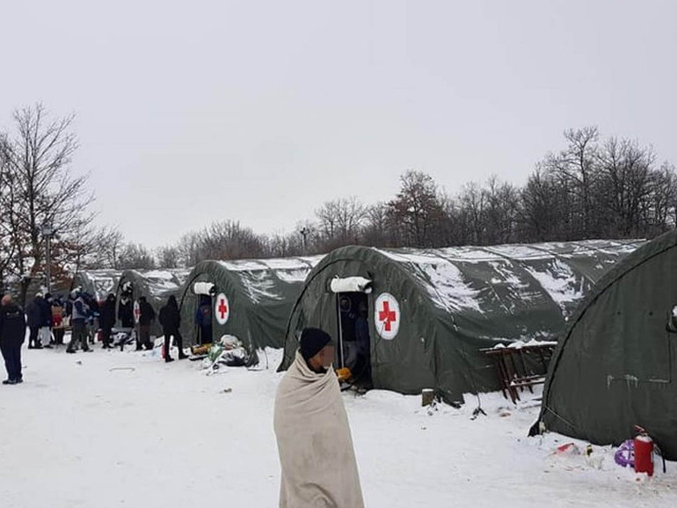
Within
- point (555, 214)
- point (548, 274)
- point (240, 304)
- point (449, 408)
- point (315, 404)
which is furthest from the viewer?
point (555, 214)

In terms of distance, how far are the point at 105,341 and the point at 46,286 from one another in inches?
407

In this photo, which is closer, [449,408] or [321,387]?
[321,387]

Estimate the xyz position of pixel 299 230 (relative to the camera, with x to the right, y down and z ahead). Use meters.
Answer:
(-4.62, -2.75, 79.50)

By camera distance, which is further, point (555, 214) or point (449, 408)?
point (555, 214)

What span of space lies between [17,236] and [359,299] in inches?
1004

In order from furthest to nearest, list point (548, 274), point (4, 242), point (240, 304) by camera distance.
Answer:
point (4, 242)
point (240, 304)
point (548, 274)

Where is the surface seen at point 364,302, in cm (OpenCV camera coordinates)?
(51, 96, 1320)

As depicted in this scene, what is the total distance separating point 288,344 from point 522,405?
5.49m

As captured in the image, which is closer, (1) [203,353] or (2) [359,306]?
(2) [359,306]

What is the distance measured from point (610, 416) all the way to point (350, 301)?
633 centimetres

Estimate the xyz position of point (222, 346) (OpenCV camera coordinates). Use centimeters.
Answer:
(-273, 218, 1579)

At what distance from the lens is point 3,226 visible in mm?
32969

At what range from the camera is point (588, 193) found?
4634cm

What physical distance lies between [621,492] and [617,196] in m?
41.5

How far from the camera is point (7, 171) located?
3369 cm

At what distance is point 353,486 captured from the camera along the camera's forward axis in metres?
4.11

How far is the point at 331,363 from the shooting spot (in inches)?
166

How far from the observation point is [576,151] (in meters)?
49.2

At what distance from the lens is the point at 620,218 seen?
42656 millimetres

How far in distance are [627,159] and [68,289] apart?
37.6 m

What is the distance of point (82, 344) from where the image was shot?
20203 mm

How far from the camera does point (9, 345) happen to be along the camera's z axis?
13164 millimetres
